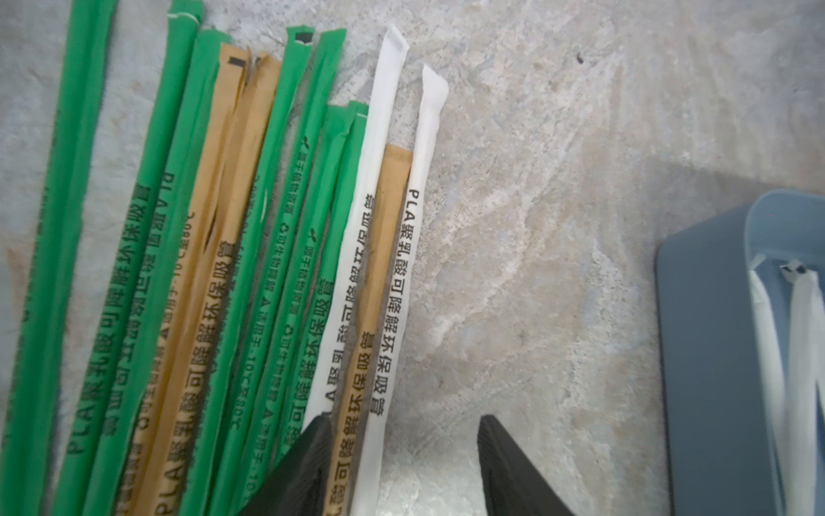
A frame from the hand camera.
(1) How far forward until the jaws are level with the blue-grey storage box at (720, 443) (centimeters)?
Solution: About 1.0 centimeters.
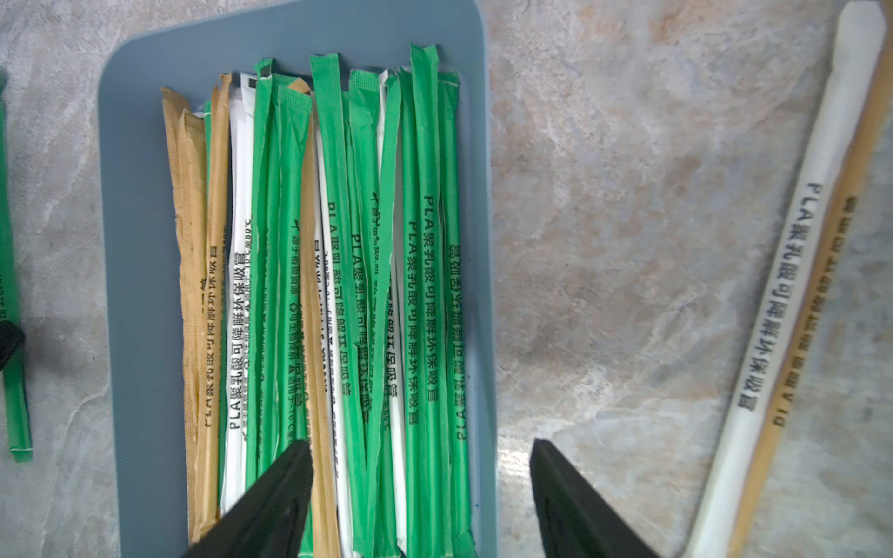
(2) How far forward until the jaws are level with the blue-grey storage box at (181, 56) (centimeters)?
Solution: About 12.4 centimeters.
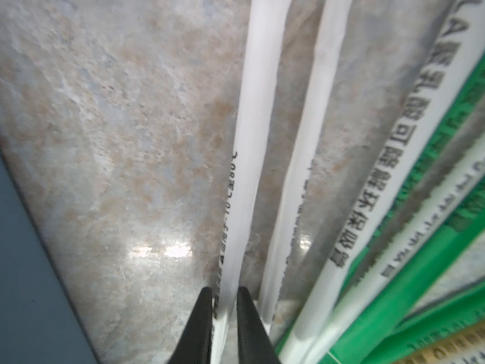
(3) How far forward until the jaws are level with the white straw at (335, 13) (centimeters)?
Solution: About 1.7 centimeters.
